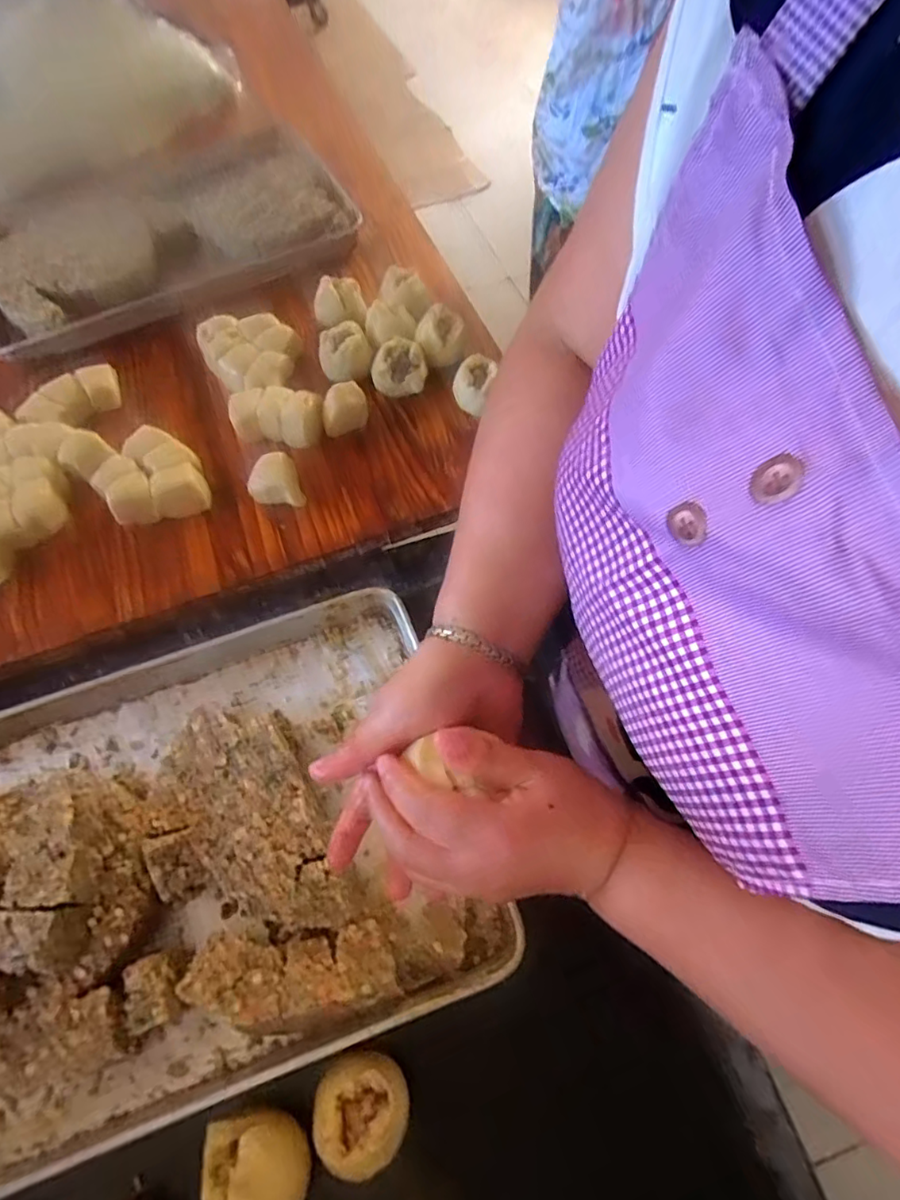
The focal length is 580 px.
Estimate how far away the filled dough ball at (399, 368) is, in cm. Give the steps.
Edge pixels: (399, 337), (399, 399)
True span ~ 8.4 cm
Span in pixels = 399 - 337 = 62 px
Depth = focal length * true span / span in pixels = 580 * 8.4 / 62 = 78.6 cm
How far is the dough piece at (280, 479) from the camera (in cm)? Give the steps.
Edge pixels: (246, 485), (300, 485)
True span ~ 6.8 cm
Span in pixels = 300 - 246 = 54 px
Depth = focal length * true span / span in pixels = 580 * 6.8 / 54 = 73.0 cm
